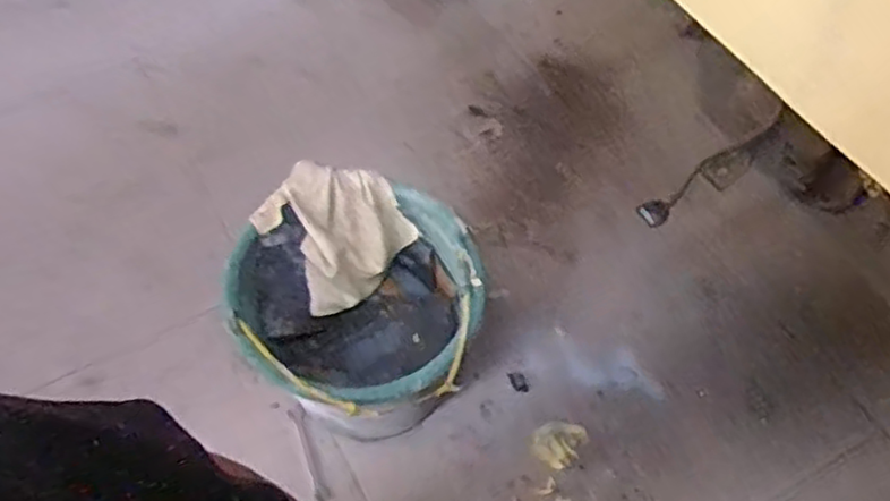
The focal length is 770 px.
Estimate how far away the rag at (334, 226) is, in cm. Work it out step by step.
Opposite edges: (294, 165), (376, 289)
Physical size: about 18.3 cm
Apparent size = sqrt((376 - 294)^2 + (289 - 165)^2) = 149 px
Distance from the camera = focal length * physical size / apparent size = 770 * 18.3 / 149 = 94.6 cm
